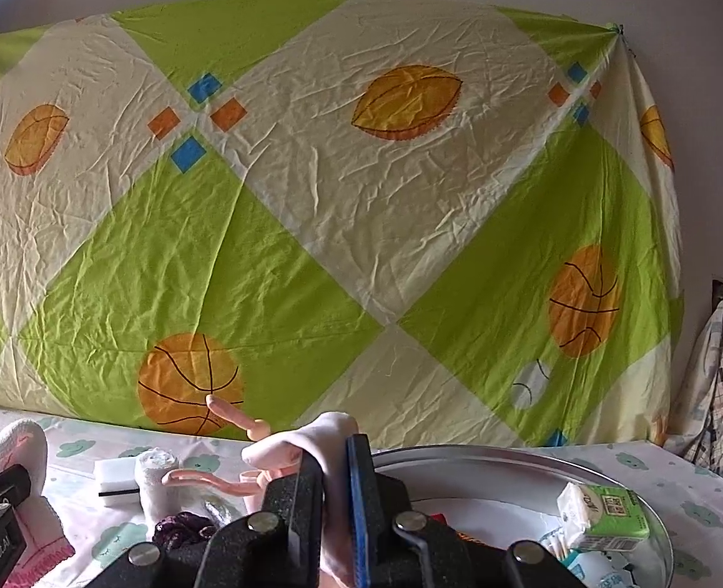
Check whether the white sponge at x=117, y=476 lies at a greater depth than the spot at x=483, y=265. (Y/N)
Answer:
N
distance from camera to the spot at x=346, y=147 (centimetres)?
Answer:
approximately 45.2 cm
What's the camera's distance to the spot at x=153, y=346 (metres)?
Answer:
approximately 0.432 m
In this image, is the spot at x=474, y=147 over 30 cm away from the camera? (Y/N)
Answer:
Y
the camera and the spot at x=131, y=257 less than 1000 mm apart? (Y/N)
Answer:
Y
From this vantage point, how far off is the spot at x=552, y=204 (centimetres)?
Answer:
approximately 49.0 cm
